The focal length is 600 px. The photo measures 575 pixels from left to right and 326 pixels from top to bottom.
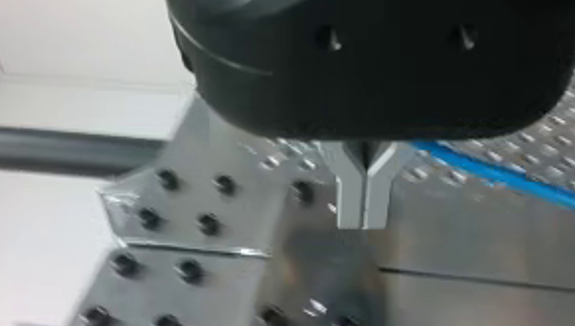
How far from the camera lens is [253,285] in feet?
0.855

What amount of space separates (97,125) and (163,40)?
0.280 meters

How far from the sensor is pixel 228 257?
27.4cm

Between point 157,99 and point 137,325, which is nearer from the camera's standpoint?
point 137,325

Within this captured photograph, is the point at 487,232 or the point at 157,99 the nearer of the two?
the point at 487,232

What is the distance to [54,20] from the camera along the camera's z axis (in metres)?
1.639

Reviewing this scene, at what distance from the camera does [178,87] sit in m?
1.694

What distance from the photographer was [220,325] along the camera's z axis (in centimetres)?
24.5

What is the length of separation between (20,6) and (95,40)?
0.204 meters

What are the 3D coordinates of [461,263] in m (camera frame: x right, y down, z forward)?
(0.078, 0.045, 0.264)

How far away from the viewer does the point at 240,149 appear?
0.340 m

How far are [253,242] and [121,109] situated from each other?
1.447m

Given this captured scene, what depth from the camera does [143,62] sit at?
1664mm

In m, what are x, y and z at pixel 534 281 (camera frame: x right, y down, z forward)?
(0.107, 0.051, 0.254)

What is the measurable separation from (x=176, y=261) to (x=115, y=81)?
5.048ft

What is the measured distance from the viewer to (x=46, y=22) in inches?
64.84

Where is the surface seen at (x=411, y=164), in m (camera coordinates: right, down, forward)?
(0.068, 0.001, 0.323)

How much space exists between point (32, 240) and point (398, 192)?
122.7cm

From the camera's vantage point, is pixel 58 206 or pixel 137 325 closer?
pixel 137 325

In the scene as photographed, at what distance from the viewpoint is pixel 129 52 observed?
5.415 ft

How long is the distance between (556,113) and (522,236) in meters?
0.112

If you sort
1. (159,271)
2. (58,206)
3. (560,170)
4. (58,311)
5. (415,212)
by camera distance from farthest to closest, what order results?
(58,206)
(58,311)
(560,170)
(415,212)
(159,271)

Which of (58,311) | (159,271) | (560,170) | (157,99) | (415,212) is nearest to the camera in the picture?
(159,271)
